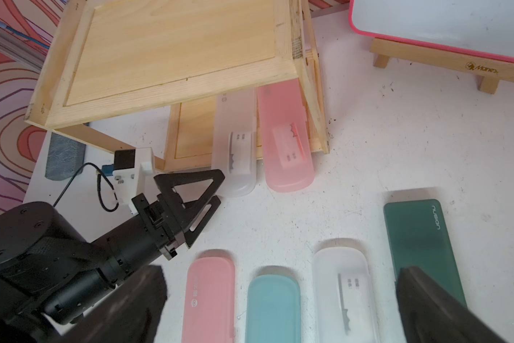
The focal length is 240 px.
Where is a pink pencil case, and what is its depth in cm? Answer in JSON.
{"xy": [210, 289], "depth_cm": 35.9}
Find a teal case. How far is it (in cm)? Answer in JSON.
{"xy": [273, 324], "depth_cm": 33.2}
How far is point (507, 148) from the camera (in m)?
0.336
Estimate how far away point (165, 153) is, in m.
0.458
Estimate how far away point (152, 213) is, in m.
0.284
